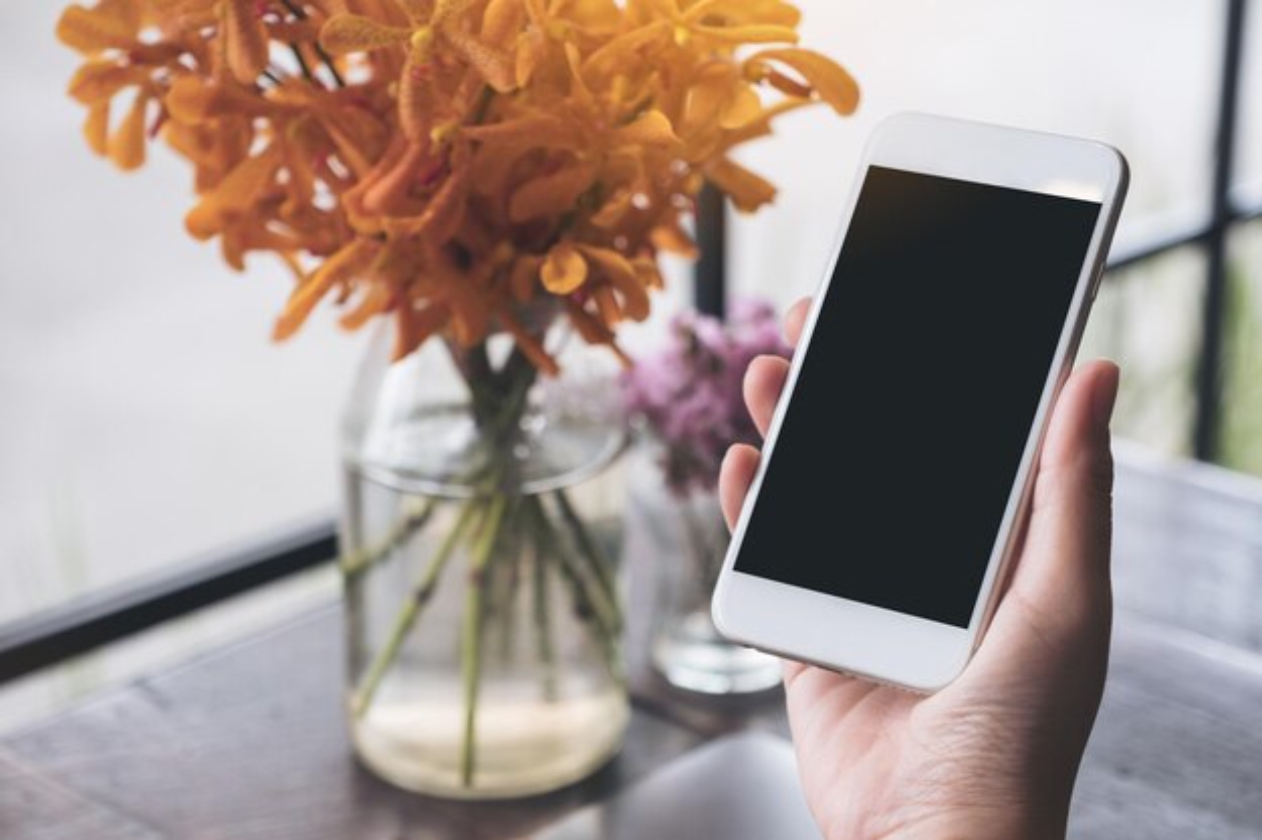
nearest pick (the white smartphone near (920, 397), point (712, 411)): white smartphone near (920, 397)
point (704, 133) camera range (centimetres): 67
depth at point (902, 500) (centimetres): 64
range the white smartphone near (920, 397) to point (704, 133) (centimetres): 9
